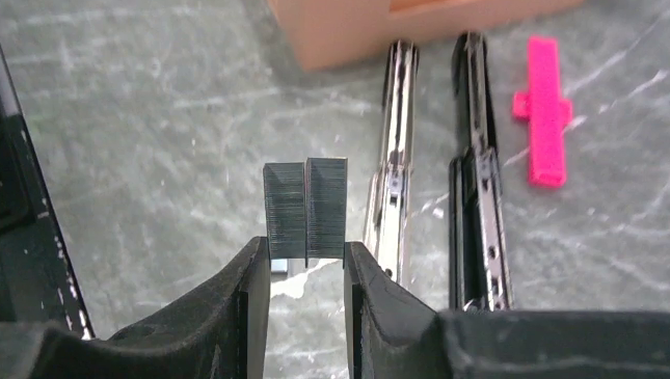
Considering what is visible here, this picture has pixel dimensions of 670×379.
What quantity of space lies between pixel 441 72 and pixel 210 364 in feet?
1.33

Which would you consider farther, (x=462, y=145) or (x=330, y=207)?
(x=462, y=145)

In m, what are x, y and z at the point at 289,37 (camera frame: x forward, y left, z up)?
(0.436, 0.044, 0.146)

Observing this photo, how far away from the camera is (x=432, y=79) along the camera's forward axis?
1.396ft

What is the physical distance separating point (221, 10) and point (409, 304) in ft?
1.49

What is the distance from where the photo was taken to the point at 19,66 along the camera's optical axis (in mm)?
417

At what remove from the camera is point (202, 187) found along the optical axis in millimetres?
353

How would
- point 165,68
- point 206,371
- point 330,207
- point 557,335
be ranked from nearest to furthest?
point 557,335 < point 206,371 < point 330,207 < point 165,68

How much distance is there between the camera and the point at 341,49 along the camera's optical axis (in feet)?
1.37

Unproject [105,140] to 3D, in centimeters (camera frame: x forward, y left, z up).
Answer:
(37.4, 19.3, 4.1)

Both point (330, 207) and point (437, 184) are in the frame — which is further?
point (437, 184)

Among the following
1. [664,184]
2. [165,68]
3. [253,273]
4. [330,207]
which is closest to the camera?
[253,273]

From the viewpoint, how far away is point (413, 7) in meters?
0.45

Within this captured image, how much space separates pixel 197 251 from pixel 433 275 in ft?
0.56

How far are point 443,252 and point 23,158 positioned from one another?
0.34 meters

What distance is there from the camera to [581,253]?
0.34m

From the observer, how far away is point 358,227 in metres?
0.34

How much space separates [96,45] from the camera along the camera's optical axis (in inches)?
17.17

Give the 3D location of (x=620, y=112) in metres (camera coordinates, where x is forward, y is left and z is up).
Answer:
(0.412, -0.260, 0.070)

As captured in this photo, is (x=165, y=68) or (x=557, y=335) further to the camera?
(x=165, y=68)

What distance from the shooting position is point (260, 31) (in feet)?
1.49

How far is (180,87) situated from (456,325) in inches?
16.42

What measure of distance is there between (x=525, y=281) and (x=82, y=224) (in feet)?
1.07
